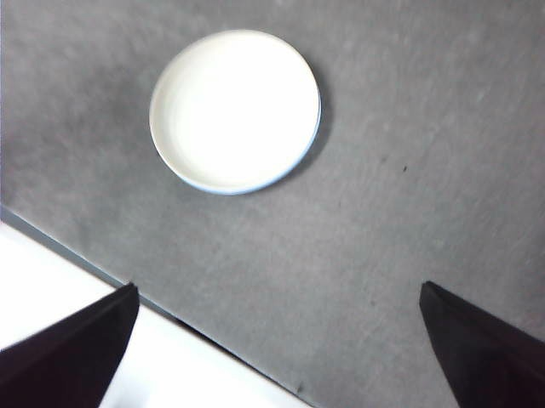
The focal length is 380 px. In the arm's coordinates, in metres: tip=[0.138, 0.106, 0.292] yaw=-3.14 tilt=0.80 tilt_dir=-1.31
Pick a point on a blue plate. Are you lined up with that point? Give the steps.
Blue plate: pixel (313, 127)
Spot straight below the gripper: (349, 342)
Offset right in the image: about -0.024 m
Offset up in the image: about 0.225 m
Image right, in the arm's axes = (cos(yaw), sin(yaw)) = (cos(-3.14), sin(-3.14)) = (-1.000, -0.002)
Image up, in the arm's axes = (-sin(yaw), cos(yaw)) = (0.002, -1.000)
Move = offset right * image right + offset up * image up = -0.024 * (-1.000, -0.002) + 0.225 * (0.002, -1.000) = (0.024, -0.225) m
New position = tip + move = (0.138, 0.106) + (0.024, -0.225) = (0.162, -0.119) m
Distance to move = sqrt(0.024^2 + (-0.225)^2) = 0.226 m
Lined up (within 0.02 m)? 0.226 >= 0.02, so no
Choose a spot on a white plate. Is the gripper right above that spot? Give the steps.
White plate: pixel (234, 111)
Spot straight below the gripper: (349, 342)
Offset right in the image: about -0.123 m
Offset up in the image: about 0.269 m
Image right, in the arm's axes = (cos(yaw), sin(yaw)) = (cos(-3.14), sin(-3.14)) = (-1.000, -0.002)
Image up, in the arm's axes = (-sin(yaw), cos(yaw)) = (0.002, -1.000)
Move = offset right * image right + offset up * image up = -0.123 * (-1.000, -0.002) + 0.269 * (0.002, -1.000) = (0.124, -0.269) m
New position = tip + move = (0.138, 0.106) + (0.124, -0.269) = (0.262, -0.163) m
Distance to move = sqrt(0.124^2 + (-0.269)^2) = 0.296 m
Lined up (within 0.02 m)? 0.296 >= 0.02, so no
